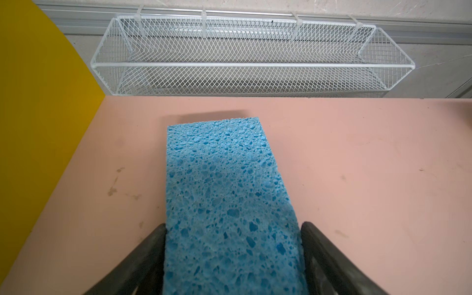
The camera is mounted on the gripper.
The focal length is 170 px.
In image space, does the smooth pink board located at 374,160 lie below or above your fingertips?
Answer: above
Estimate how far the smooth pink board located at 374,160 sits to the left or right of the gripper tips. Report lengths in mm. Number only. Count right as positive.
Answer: +122
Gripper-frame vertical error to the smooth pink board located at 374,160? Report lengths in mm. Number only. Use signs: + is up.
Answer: +9
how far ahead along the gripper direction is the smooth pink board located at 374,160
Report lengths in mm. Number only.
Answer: 58
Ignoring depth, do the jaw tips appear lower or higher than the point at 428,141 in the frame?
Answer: lower
